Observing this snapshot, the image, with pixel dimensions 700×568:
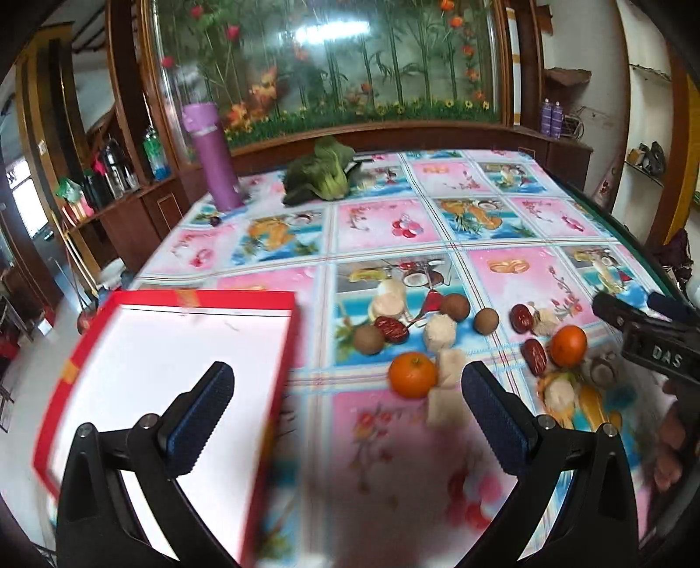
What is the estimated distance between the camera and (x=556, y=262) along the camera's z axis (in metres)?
0.248

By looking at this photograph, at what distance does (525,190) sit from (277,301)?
468 mm

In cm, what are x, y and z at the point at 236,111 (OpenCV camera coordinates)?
(-52.8, -84.1, 99.9)

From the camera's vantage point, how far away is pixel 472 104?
103.9 centimetres

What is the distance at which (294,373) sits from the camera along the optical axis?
197 millimetres

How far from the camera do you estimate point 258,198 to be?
0.483m

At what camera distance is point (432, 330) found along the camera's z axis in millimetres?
190

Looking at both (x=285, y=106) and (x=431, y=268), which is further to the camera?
(x=285, y=106)

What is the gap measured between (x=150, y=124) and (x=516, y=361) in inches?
66.53

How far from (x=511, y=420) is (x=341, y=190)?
0.392m

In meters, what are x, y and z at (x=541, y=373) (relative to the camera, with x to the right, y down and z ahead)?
(0.146, 0.064, 0.156)

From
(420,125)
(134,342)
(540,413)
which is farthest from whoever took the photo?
(420,125)

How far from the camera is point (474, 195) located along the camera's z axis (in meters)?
0.389

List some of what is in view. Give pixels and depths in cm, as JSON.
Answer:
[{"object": "tablecloth", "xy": [394, 227], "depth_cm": 33.4}]

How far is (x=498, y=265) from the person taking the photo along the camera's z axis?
257mm

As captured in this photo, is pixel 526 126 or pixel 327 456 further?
pixel 526 126

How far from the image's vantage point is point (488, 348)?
0.619ft

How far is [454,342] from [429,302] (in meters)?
0.049
